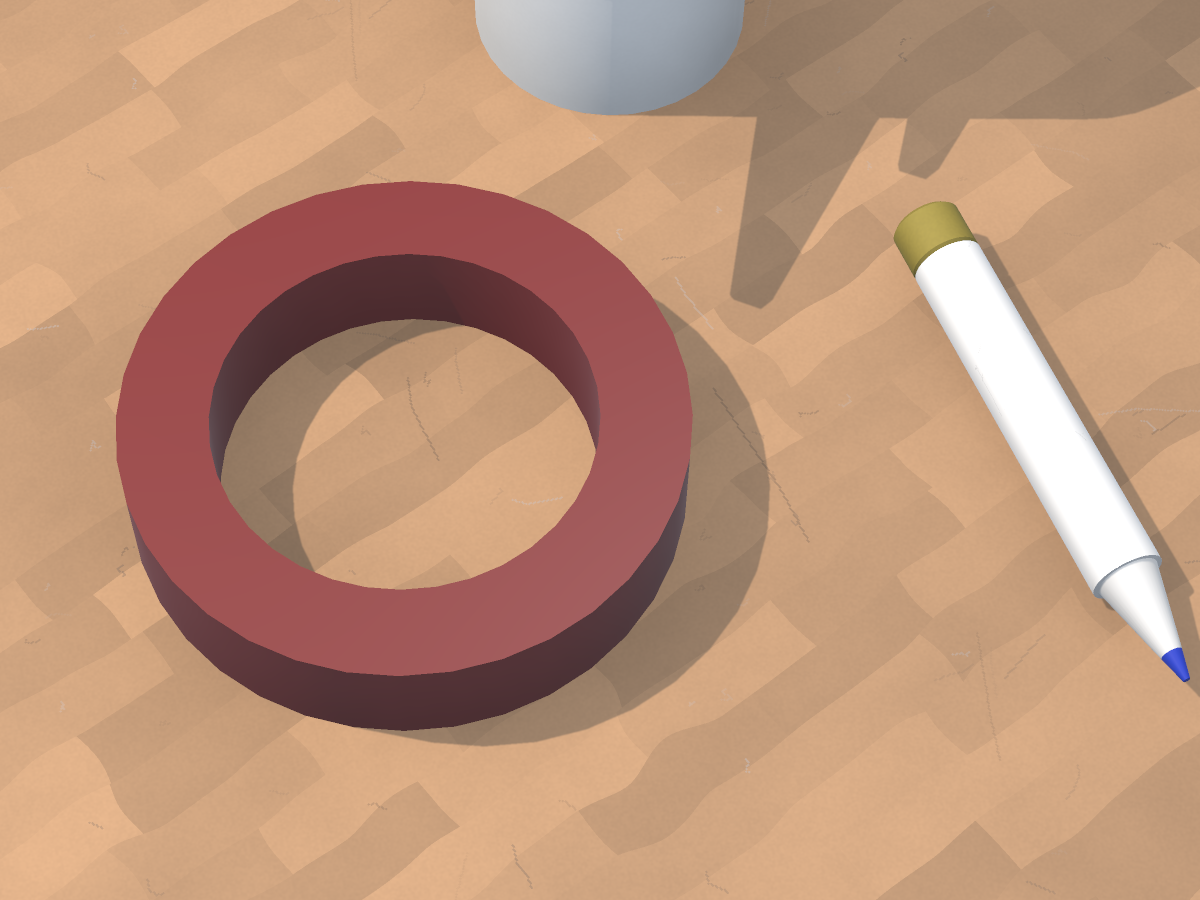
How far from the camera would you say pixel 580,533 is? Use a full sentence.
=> In this image, the depth of pixel 580,533 is roughly 54.5 cm.
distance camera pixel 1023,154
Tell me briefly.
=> The camera depth at pixel 1023,154 is 62.2 cm.
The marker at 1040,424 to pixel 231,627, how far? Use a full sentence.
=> The distance separating the marker at 1040,424 and pixel 231,627 is roughly 16.5 cm.
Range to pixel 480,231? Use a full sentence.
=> The distance between the camera and pixel 480,231 comes out to 58.0 cm.
